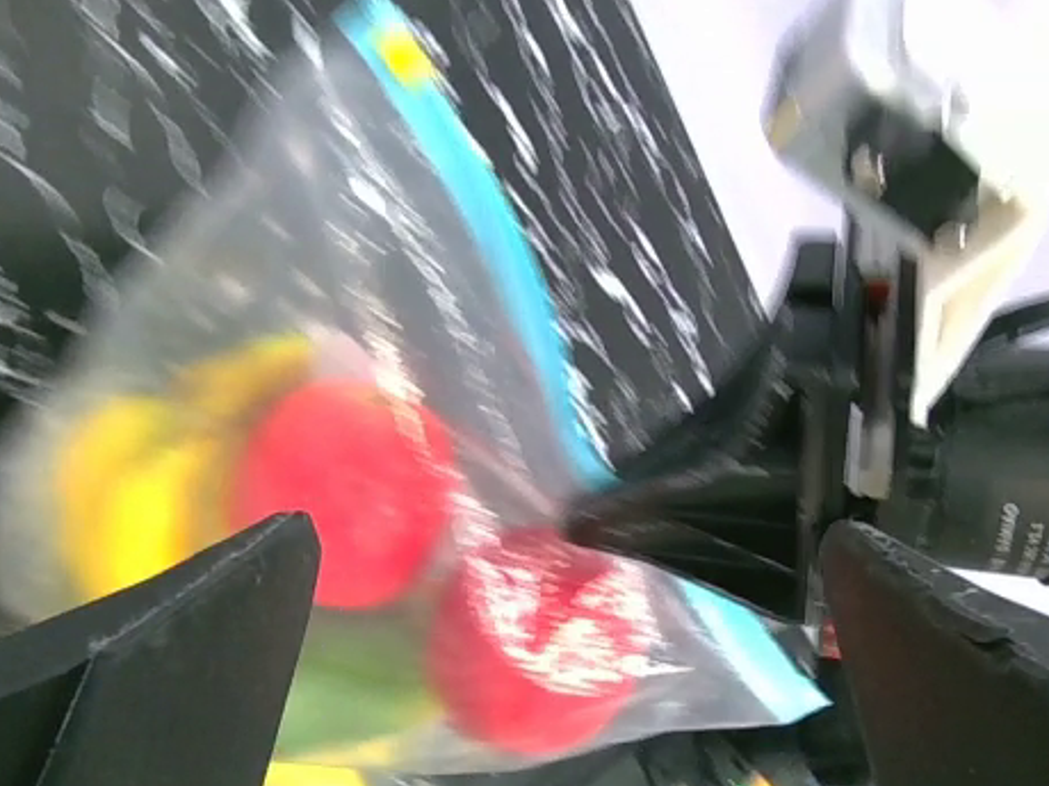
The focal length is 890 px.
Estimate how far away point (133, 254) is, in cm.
42.3
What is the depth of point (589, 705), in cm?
29.6
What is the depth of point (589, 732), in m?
0.302
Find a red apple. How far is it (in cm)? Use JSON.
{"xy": [543, 629], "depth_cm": 29.2}
